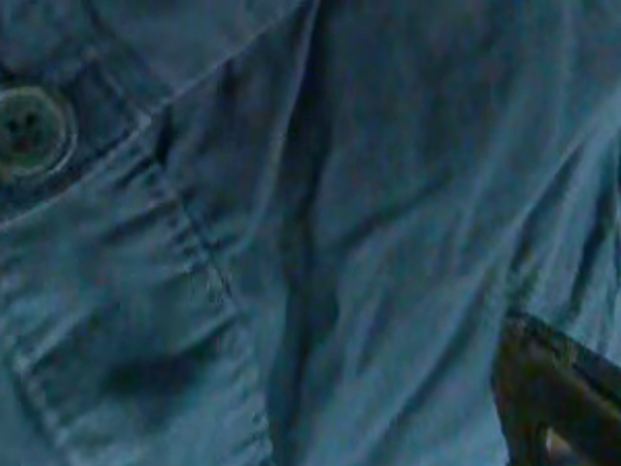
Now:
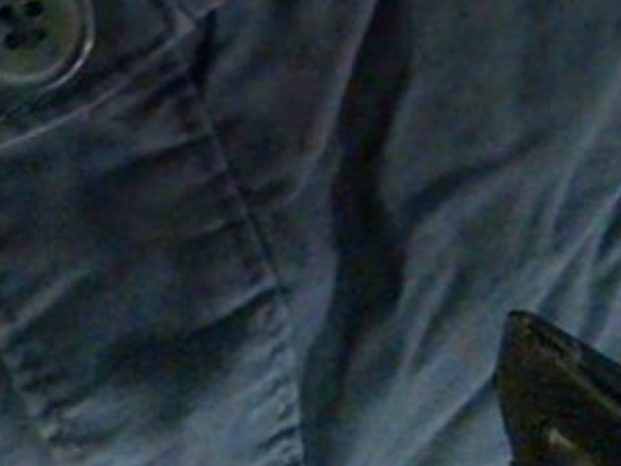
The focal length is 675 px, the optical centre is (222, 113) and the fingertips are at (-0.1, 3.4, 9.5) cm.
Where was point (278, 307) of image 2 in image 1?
[239, 332]
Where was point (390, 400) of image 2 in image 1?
[339, 404]
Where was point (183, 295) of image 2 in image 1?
[161, 326]
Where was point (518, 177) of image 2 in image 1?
[428, 213]
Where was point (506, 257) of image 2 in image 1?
[424, 280]
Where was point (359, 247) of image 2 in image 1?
[304, 280]
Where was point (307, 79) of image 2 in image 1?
[248, 152]
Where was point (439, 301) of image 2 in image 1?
[372, 319]
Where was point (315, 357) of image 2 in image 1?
[276, 371]
